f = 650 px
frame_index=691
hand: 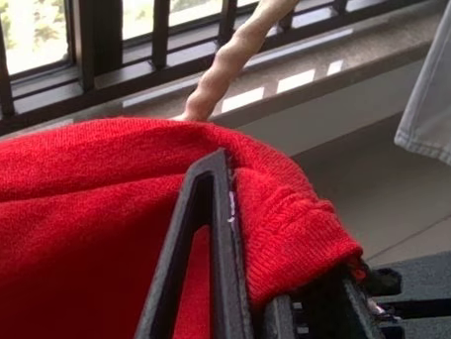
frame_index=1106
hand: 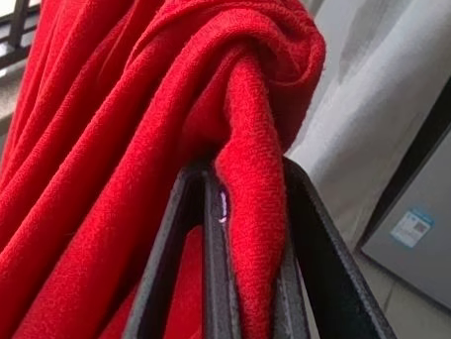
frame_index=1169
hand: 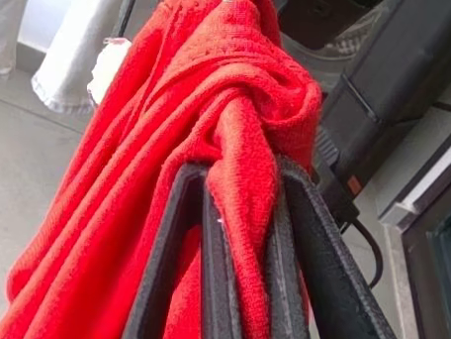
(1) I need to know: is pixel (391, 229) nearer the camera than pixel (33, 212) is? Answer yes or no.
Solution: no
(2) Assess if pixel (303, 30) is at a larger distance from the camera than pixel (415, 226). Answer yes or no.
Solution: no
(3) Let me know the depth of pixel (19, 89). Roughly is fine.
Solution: 1608 mm
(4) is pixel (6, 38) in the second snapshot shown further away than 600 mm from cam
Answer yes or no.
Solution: yes
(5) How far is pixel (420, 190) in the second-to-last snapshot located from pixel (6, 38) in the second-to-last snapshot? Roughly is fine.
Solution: 953 mm
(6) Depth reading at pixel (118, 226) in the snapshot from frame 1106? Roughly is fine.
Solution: 142 mm
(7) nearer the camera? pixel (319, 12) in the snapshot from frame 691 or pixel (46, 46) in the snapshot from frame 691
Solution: pixel (46, 46) in the snapshot from frame 691
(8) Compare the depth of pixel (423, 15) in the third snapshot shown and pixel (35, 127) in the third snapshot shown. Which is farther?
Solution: pixel (35, 127) in the third snapshot shown
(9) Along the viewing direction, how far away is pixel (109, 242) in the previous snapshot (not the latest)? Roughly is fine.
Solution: 142 mm
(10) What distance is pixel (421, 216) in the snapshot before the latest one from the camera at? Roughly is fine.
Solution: 1520 mm
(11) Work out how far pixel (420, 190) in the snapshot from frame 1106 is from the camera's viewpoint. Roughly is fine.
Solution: 1491 mm
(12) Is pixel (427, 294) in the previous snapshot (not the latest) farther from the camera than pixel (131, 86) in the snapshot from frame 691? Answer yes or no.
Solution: yes
